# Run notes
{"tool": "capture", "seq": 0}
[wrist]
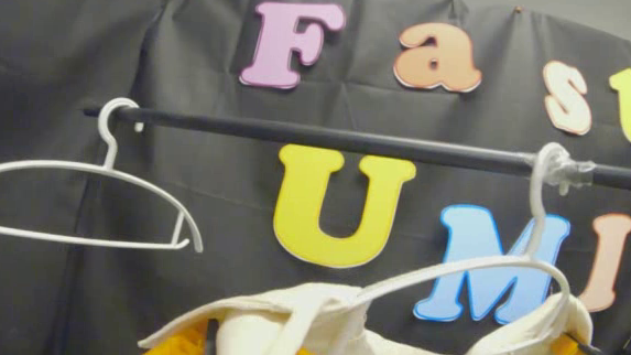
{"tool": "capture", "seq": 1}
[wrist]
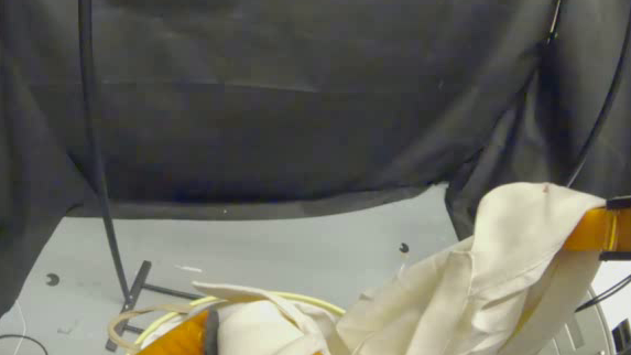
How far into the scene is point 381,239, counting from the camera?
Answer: ~133.9 centimeters
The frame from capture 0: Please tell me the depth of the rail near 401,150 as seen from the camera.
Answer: ~30.3 centimeters
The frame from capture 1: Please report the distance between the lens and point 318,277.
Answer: ~115.8 centimeters
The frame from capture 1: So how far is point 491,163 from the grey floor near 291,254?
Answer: ~92.7 centimeters
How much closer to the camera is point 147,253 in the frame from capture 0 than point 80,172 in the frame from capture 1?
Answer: 29.6 centimeters
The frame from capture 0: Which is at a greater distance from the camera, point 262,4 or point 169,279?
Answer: point 262,4
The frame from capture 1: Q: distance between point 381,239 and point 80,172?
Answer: ~118.1 centimeters
